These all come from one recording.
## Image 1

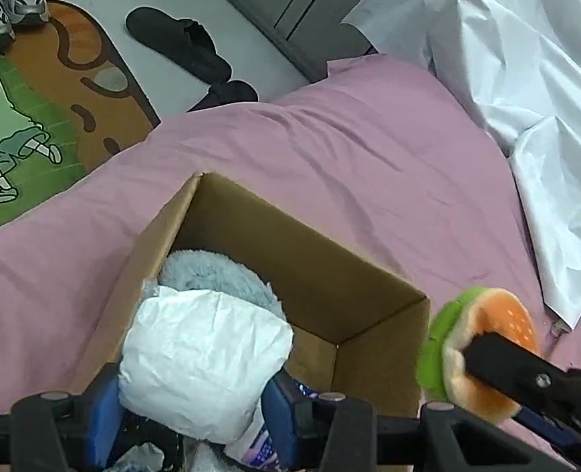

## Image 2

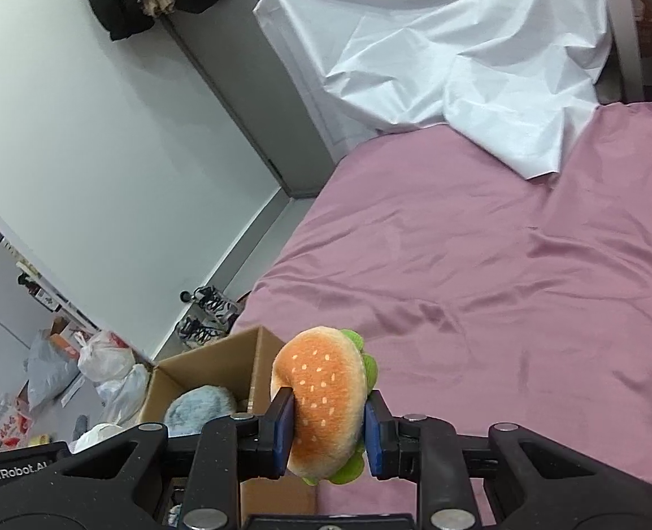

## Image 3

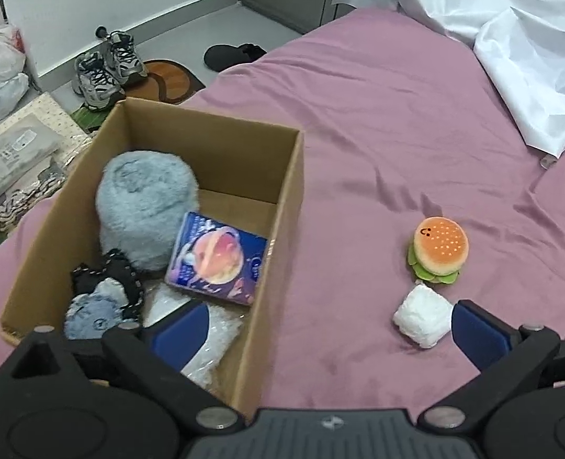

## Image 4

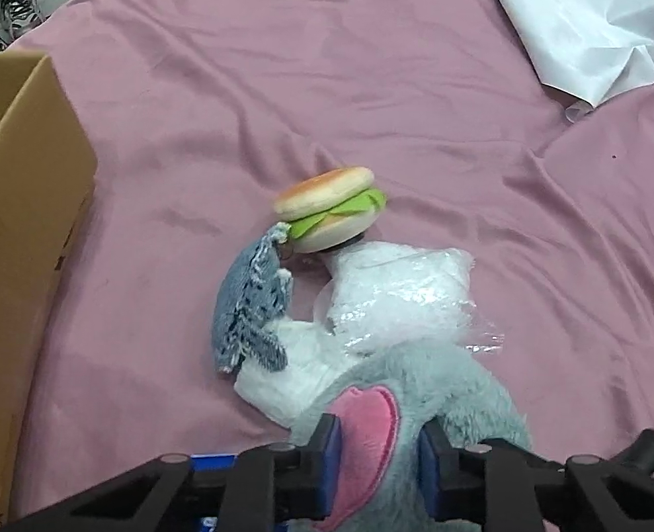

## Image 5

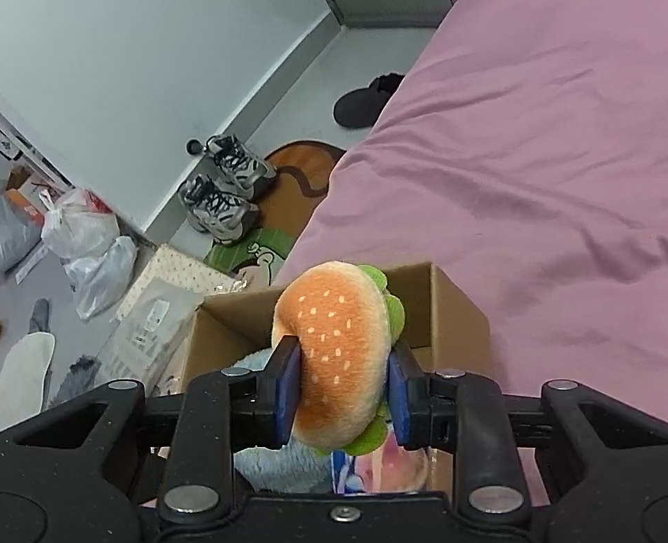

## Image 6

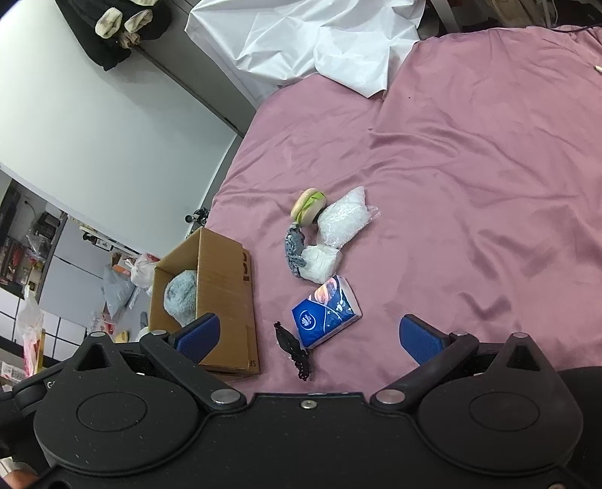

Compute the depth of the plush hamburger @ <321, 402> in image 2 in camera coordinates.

12.6 cm

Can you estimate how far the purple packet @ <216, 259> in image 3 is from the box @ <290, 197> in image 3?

6.6 cm

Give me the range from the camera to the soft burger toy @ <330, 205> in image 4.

20.4 cm

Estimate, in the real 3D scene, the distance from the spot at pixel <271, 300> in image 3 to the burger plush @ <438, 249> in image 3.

14.8 cm

